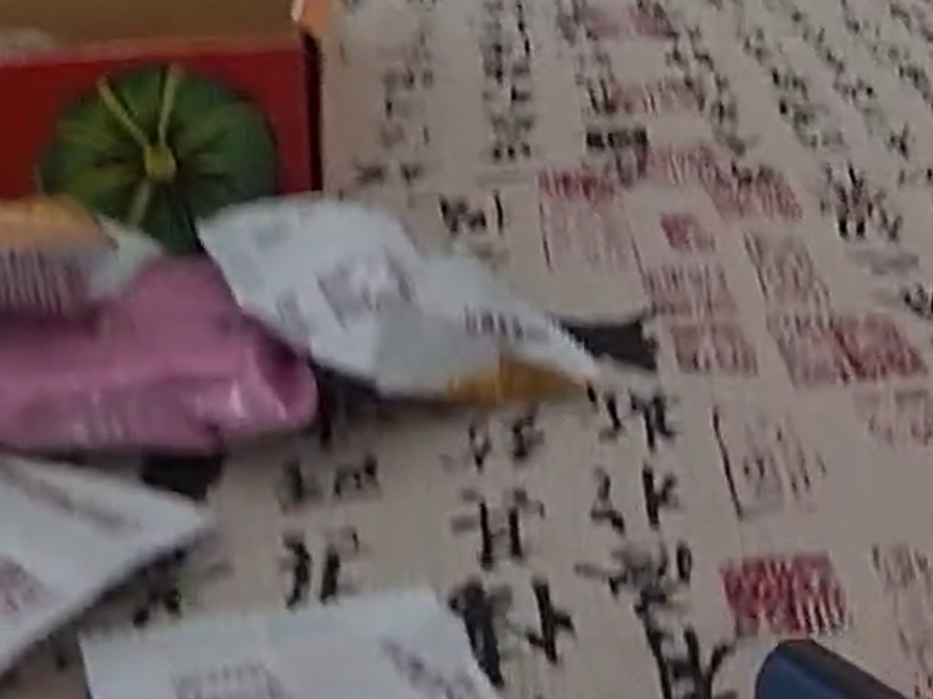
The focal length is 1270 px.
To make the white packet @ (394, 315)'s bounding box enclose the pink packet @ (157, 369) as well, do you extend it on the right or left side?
Left.
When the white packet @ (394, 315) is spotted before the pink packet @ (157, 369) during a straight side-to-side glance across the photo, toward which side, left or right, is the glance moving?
Left.
